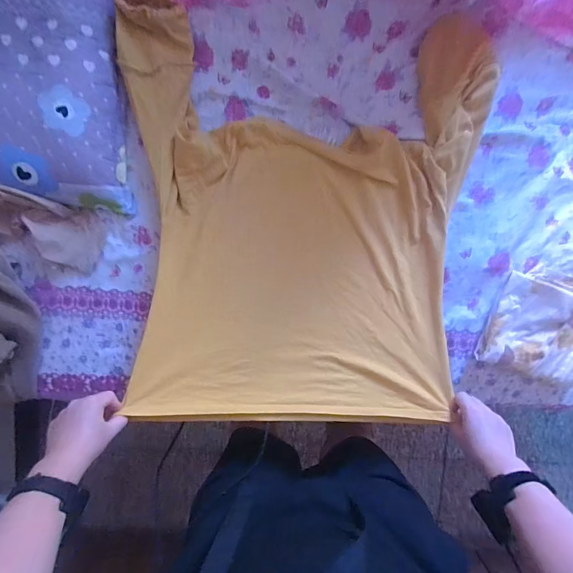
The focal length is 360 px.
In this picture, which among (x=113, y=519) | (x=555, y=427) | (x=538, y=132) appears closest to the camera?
(x=113, y=519)

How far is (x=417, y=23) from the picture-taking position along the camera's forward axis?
0.688 meters

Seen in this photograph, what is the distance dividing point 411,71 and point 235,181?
1.289 feet

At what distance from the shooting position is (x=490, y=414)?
1.881 ft

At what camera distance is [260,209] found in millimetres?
726

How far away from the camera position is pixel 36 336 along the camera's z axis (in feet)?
2.505

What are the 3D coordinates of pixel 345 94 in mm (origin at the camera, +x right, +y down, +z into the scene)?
(115, -369, 703)

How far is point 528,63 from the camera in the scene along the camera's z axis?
69.0 cm

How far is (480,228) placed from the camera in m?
0.726

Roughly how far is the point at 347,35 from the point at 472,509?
0.835m

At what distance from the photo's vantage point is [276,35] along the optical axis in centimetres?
69.1

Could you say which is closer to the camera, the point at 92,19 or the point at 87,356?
the point at 92,19

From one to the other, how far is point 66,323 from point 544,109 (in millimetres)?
1060

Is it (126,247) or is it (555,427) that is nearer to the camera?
(126,247)

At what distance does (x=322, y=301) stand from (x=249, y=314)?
0.144 meters

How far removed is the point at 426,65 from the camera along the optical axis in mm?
673

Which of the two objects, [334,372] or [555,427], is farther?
[555,427]

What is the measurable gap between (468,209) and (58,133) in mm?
774

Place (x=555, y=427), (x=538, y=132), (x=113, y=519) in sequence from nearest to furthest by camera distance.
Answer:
(x=113, y=519), (x=538, y=132), (x=555, y=427)

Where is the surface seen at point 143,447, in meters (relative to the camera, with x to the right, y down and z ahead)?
(-0.277, 0.314, 0.702)

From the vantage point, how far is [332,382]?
657 millimetres

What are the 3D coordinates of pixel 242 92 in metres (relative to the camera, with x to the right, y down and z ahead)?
(-0.084, -0.371, 0.708)

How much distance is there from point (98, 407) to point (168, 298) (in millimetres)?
211
